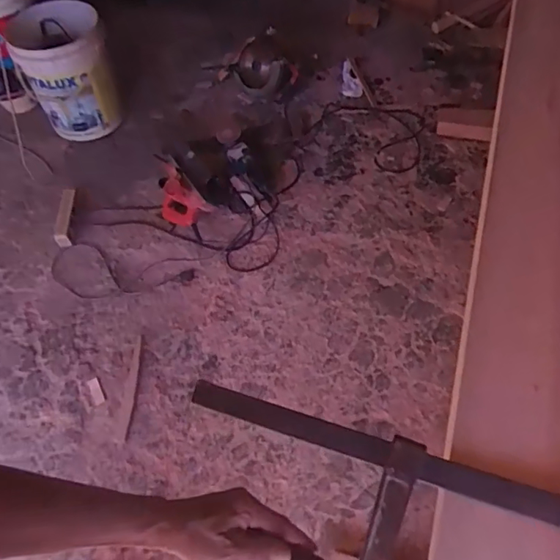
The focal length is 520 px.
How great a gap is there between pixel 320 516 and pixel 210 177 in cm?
96.4

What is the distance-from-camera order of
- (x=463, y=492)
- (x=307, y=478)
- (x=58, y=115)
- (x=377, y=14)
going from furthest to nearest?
(x=377, y=14) > (x=58, y=115) > (x=307, y=478) > (x=463, y=492)

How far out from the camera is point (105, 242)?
5.259 feet

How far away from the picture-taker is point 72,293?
1.527 meters

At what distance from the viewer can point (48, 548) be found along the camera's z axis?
468mm

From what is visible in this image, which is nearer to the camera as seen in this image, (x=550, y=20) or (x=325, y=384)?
(x=550, y=20)

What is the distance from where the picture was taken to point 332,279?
5.029 feet

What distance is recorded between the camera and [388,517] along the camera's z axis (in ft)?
1.699

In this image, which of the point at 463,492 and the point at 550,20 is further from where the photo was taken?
the point at 550,20

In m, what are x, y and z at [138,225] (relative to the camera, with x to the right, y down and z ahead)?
(-0.446, -0.172, 1.628)

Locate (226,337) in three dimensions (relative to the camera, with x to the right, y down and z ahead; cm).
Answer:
(-15.0, 16.0, 144.7)

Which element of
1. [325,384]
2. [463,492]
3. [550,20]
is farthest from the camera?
[325,384]

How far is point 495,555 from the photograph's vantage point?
19.29 inches

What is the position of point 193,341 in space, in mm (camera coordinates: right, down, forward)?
(-240, 170, 1444)

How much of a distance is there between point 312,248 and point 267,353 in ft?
1.213

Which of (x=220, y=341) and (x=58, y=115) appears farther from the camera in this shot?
(x=58, y=115)

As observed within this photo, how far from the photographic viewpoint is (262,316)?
1.475m

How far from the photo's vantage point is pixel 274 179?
1.750 meters

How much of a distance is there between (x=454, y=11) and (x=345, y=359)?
145.8cm

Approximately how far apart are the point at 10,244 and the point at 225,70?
92.9 centimetres

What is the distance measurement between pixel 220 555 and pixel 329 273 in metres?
1.119

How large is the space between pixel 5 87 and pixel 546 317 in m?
1.831

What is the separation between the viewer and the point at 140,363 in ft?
4.618
